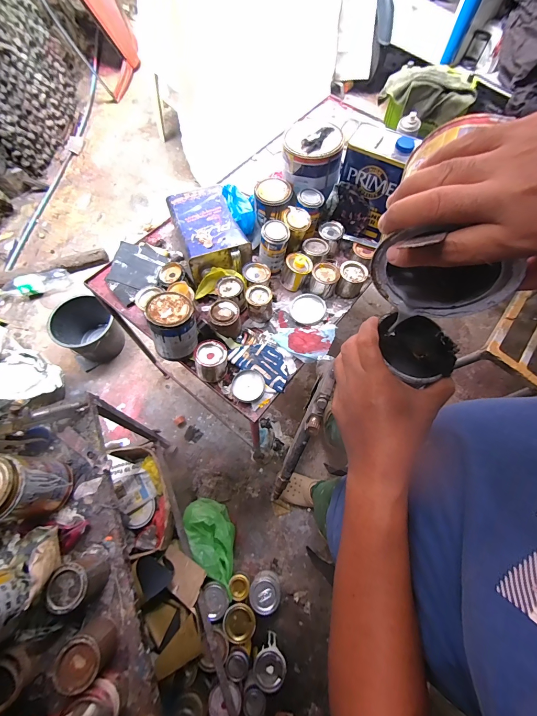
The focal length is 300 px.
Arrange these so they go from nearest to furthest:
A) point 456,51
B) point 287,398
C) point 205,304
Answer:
point 205,304 → point 287,398 → point 456,51

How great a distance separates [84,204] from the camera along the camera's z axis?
1.790 m

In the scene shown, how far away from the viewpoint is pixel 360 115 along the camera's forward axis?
1146mm

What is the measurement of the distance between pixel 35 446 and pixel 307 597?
104.7cm

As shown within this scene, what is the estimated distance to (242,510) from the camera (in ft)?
3.971

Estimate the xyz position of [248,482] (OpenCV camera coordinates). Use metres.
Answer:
(-0.082, 0.520, 1.265)

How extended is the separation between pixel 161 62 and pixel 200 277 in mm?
1517

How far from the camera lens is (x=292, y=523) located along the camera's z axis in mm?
1202

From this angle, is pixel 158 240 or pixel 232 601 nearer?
pixel 158 240

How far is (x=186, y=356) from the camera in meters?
0.733

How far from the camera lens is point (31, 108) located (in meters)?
1.724

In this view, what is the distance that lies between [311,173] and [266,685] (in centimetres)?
146.4

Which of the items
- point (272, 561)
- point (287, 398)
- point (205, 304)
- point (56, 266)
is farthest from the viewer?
point (56, 266)

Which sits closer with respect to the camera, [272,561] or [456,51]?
[272,561]

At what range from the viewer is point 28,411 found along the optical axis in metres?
0.589

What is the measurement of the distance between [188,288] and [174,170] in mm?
1683

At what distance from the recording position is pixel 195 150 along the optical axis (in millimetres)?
1825

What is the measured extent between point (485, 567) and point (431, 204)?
24.6 centimetres

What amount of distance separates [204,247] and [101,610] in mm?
758

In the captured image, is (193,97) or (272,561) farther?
(193,97)

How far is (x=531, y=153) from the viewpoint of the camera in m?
0.171

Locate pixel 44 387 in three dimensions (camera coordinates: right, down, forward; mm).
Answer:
(-866, 114, 1177)

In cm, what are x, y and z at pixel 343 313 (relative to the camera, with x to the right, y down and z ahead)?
(19.8, -11.8, 80.7)
